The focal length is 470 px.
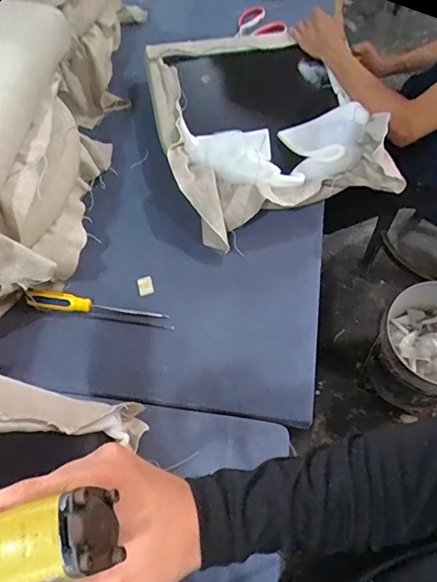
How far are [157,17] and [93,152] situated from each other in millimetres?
663

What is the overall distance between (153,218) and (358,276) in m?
1.06

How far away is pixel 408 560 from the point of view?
0.34 meters

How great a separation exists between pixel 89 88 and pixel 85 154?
0.27 meters

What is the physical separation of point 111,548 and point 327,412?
1348mm

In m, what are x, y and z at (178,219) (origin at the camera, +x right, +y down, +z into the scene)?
(-0.080, -0.145, 0.949)

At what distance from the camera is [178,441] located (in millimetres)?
742

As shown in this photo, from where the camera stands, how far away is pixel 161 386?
78.9 cm

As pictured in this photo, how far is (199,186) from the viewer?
0.85 m

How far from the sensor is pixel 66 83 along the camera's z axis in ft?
3.40

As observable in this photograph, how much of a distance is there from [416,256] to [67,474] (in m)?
1.70

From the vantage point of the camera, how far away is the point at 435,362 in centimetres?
126.4

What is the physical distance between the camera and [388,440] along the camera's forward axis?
38.1 cm

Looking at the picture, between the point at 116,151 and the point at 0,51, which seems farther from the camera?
the point at 116,151

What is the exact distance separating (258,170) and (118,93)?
0.47 meters

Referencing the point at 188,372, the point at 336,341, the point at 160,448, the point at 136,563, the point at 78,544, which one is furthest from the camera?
the point at 336,341

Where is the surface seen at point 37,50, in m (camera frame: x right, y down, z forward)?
(-0.263, -0.349, 0.676)

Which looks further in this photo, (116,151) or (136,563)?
(116,151)

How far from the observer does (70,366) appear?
0.80 meters

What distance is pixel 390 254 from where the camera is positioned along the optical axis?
164.4 cm

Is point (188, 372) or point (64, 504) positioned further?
point (188, 372)

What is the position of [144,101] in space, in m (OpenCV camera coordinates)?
(-0.177, -0.451, 1.107)

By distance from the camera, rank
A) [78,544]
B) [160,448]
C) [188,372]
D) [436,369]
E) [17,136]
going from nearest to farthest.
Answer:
[78,544] < [17,136] < [160,448] < [188,372] < [436,369]
